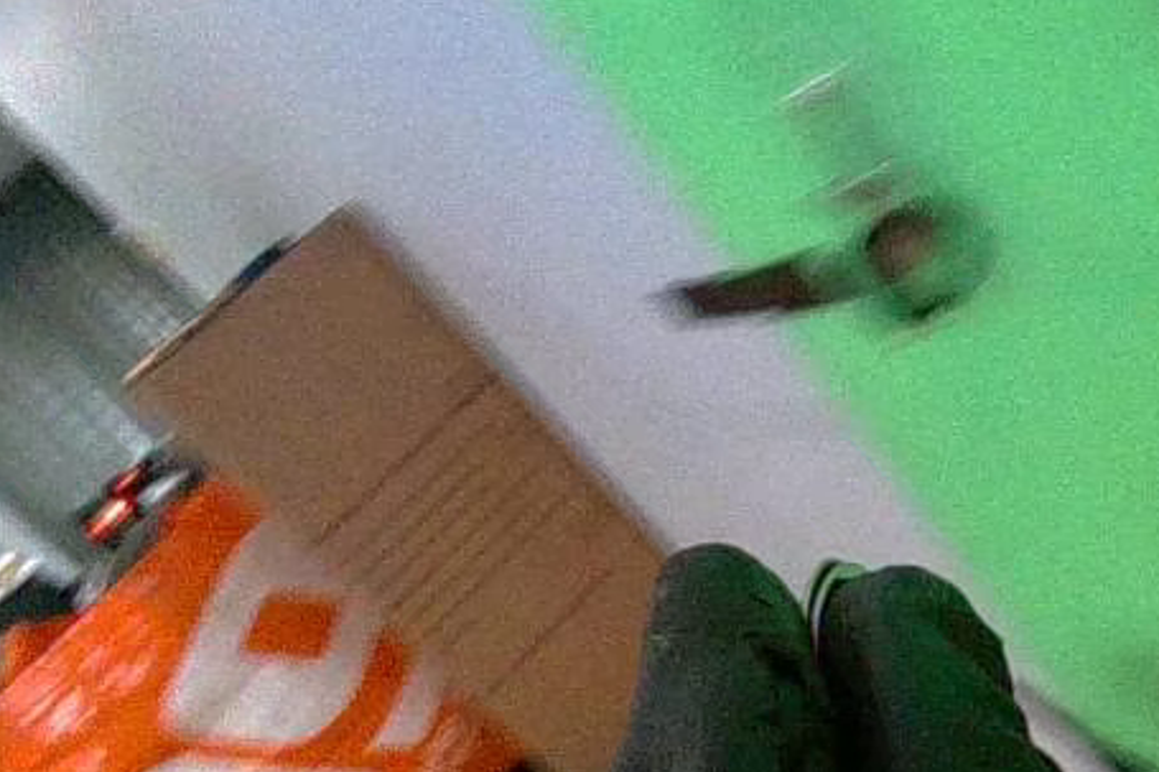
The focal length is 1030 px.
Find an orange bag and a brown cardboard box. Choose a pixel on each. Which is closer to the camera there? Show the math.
Orange bag: at (255, 763), depth ≈ 74.7 cm
Brown cardboard box: at (375, 470), depth ≈ 64.4 cm
Compare the depths: 64.4 < 74.7
Closer to the camera: brown cardboard box
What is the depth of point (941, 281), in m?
0.23
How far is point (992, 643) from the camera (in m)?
0.08
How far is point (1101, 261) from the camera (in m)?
0.19
